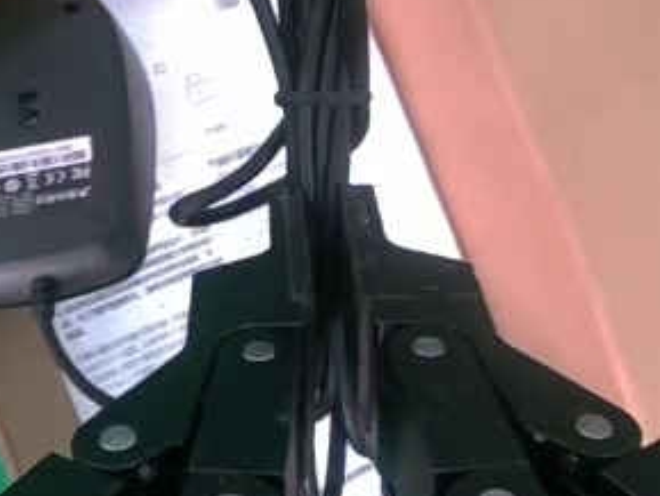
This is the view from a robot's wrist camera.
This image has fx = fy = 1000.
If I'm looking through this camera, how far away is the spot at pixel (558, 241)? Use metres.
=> It's about 0.317 metres away.
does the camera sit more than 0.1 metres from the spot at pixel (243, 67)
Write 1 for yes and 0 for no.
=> 1
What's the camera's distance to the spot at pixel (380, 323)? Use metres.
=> 0.123 metres from the camera.
